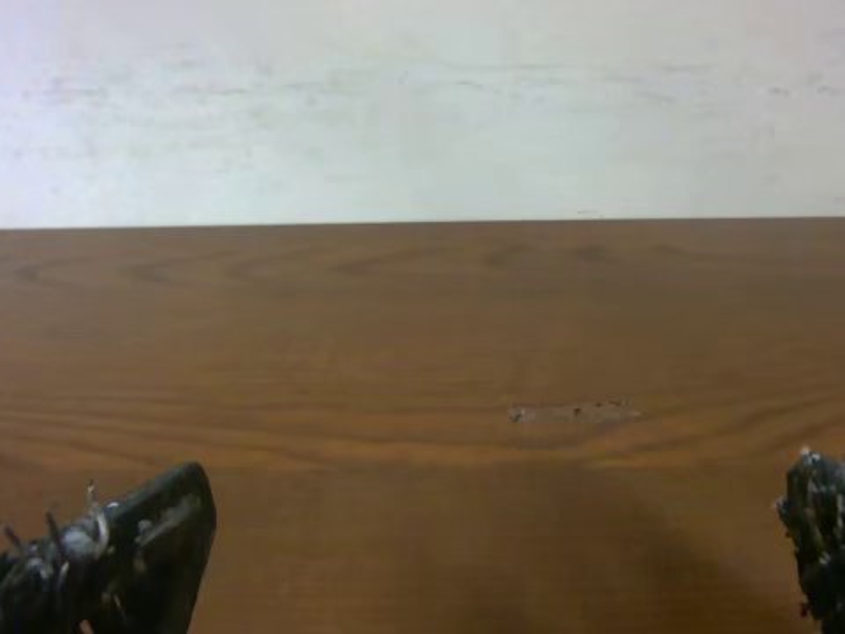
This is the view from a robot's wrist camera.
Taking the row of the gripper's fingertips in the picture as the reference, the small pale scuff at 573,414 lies above it.
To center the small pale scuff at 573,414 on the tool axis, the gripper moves 2.0 inches right and 5.2 inches down.
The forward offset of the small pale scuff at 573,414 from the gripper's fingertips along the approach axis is 8.8 inches.
